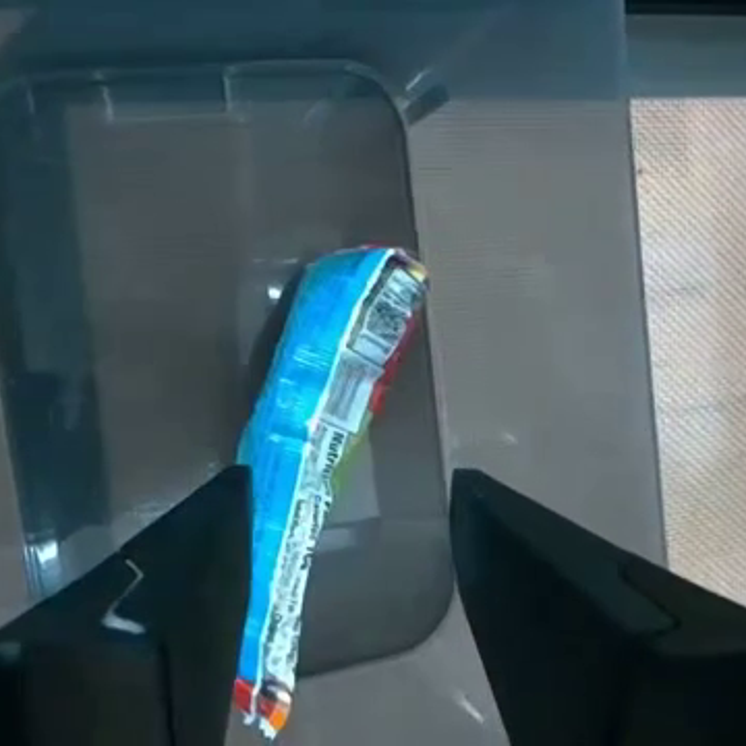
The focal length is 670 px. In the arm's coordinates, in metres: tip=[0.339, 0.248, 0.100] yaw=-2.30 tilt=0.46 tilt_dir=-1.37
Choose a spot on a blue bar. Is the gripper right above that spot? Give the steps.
Blue bar: at (318, 448)
Going straight down, the gripper lands at: (269, 462)
Gap right in the picture ≈ 0.012 m
Gap up in the picture ≈ 0.003 m
Picture right, in the arm's axes = (cos(yaw), sin(yaw)) = (cos(-2.30), sin(-2.30)) = (-0.666, -0.746)
Picture up, in the arm's axes = (-sin(yaw), cos(yaw)) = (0.746, -0.666)
Move = gap right * picture right + gap up * picture up = 0.012 * (-0.666, -0.746) + 0.003 * (0.746, -0.666) = (-0.006, -0.011) m
Goal = tip + move = (0.339, 0.248) + (-0.006, -0.011) = (0.333, 0.237) m
Length of the move = sqrt((-0.006)^2 + (-0.011)^2) = 0.013 m
Lined up (within 0.02 m)? 0.013 < 0.02, so yes
